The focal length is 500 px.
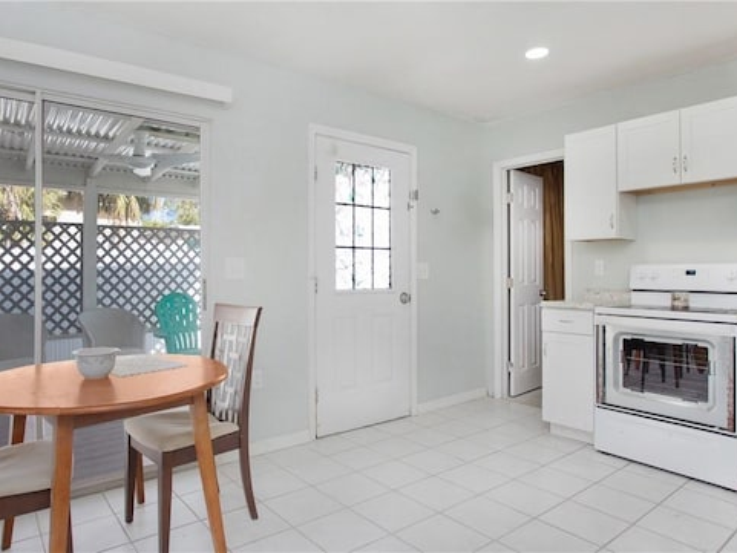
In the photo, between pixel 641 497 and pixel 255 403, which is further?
pixel 255 403

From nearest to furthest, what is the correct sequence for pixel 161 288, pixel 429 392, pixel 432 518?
pixel 432 518
pixel 161 288
pixel 429 392

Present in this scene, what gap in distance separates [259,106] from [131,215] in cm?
109

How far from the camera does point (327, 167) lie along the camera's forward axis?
3.54 meters

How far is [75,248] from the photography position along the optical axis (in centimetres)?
253

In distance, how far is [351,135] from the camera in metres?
3.65

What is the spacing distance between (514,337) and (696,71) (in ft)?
7.93

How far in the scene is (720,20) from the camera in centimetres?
279

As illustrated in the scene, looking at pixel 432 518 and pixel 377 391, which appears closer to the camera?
pixel 432 518

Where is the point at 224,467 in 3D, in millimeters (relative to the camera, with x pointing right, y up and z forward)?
(-867, -1148, 2935)

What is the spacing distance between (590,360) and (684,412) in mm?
614

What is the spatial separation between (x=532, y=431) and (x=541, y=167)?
8.90 feet

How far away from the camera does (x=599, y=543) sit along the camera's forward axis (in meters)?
2.16

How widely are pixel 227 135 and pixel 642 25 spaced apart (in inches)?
96.3

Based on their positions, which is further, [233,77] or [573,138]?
[573,138]

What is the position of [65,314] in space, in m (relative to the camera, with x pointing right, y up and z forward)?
(-1.57, -0.20, 2.49)

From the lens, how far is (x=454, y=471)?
2919 millimetres

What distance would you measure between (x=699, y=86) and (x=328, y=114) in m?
2.50

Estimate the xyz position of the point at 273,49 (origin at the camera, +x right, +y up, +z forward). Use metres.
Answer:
(-0.59, 1.39, 3.01)

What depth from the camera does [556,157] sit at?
4178 millimetres

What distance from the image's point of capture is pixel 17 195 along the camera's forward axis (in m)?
2.36

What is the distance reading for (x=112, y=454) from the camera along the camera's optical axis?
271cm

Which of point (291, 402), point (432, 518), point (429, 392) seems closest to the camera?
point (432, 518)
